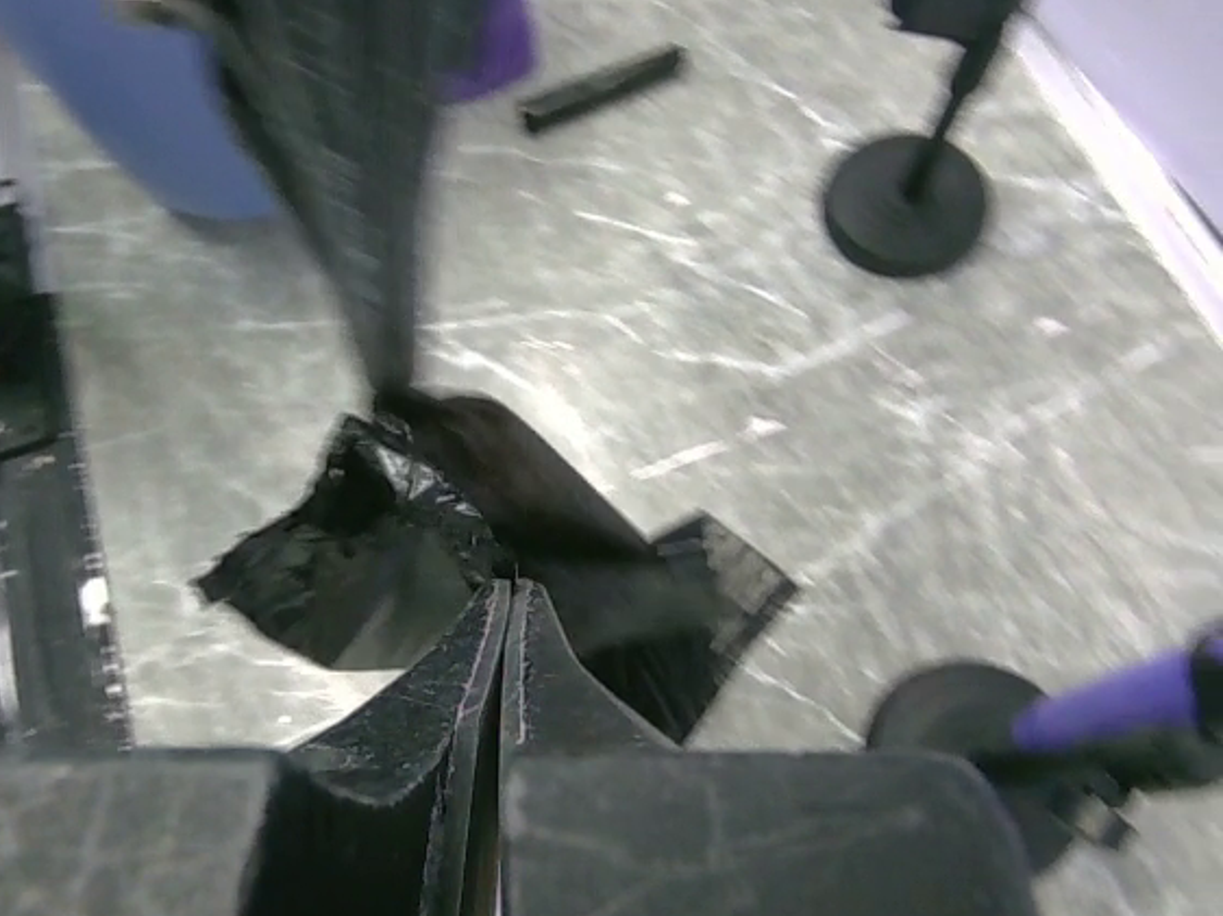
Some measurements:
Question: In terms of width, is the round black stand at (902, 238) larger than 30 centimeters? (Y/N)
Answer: N

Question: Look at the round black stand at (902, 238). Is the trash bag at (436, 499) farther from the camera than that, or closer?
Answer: closer

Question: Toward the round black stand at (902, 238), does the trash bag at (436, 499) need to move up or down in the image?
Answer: up

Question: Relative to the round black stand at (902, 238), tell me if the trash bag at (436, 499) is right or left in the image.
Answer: left

